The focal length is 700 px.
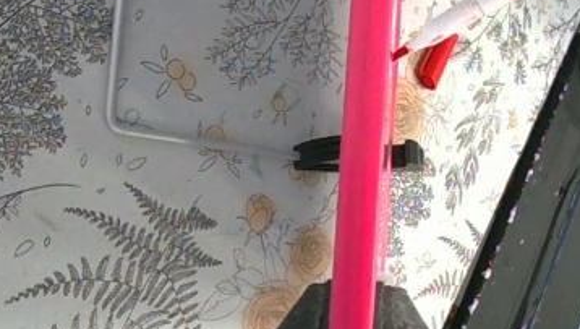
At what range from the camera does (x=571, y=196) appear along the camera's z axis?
1.711 feet

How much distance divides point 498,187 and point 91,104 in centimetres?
28.1

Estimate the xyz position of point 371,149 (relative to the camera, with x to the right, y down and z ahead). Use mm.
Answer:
(11, -2, 95)

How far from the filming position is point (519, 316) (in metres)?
0.478

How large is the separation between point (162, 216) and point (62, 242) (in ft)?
0.150

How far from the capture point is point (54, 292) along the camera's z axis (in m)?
0.298

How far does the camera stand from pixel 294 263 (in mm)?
368

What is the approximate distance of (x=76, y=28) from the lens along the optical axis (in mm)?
310

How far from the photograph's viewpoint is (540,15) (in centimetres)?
50.8

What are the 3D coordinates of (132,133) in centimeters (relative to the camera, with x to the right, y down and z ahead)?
(-6.9, -1.3, 32.0)

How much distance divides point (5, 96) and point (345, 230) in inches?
9.17

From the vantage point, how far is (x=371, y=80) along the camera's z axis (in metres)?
0.097

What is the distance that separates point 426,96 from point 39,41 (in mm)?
230

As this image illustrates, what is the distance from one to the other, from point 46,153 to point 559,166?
373mm

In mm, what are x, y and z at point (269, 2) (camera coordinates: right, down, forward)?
(-9, -82, 367)

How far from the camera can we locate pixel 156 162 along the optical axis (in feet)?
1.074

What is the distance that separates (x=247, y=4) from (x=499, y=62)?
205 millimetres

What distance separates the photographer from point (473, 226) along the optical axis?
1.488ft
